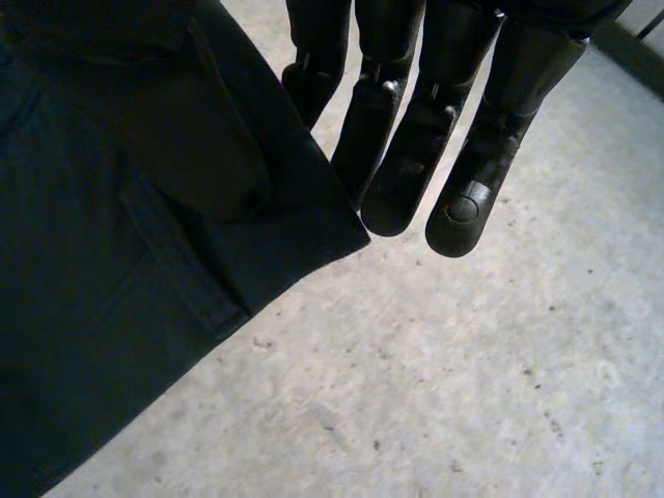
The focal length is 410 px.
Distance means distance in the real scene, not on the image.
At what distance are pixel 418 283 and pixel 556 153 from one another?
49.2 cm

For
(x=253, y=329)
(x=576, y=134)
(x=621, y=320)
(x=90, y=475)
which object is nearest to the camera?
(x=90, y=475)

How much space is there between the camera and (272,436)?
1.578 ft

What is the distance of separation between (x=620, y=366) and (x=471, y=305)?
0.903 feet

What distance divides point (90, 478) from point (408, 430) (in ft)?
1.20

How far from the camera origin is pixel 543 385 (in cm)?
60.9

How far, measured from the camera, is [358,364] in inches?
21.52

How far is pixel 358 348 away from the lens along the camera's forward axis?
1.830 feet

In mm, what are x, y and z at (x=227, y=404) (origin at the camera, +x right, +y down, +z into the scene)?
(-120, 189, 485)

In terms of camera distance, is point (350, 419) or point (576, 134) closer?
point (350, 419)

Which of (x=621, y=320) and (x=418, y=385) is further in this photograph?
(x=621, y=320)

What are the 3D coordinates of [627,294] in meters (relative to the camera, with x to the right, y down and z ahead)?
(0.544, 0.088, 0.737)

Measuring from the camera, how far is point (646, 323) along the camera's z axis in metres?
0.72

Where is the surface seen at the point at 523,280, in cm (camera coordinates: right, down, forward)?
(33.0, 5.9, 68.9)

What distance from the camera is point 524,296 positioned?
67.5 centimetres

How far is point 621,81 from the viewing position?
1.08 meters

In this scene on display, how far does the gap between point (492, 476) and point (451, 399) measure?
10.4cm

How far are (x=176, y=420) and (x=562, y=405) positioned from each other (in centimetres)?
54.1

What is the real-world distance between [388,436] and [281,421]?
138mm

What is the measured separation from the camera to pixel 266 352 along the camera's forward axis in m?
0.52

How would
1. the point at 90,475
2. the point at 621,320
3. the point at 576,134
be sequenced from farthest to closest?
the point at 576,134 > the point at 621,320 > the point at 90,475

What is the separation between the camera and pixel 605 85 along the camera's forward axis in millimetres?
1042

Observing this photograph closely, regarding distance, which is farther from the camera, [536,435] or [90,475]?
[536,435]
